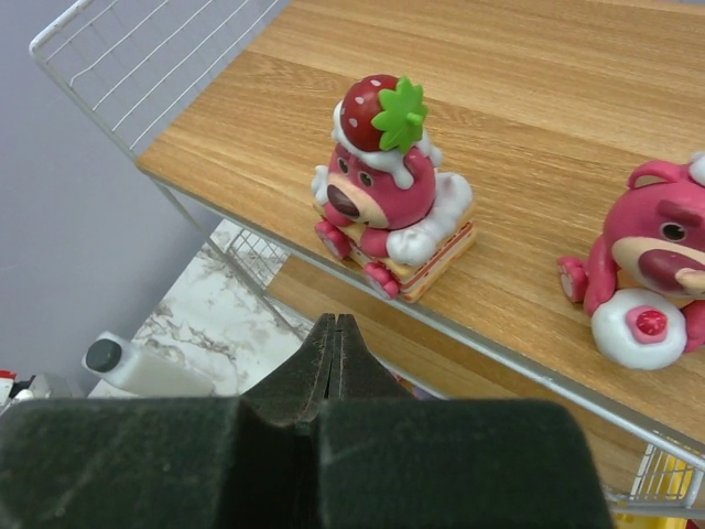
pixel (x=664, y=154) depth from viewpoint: 16.3 centimeters
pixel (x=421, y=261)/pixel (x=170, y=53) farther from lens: pixel (x=170, y=53)
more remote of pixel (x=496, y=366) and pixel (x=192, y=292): pixel (x=192, y=292)
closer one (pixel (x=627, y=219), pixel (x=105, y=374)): pixel (x=627, y=219)
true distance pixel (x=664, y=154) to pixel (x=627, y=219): 8.0 centimeters
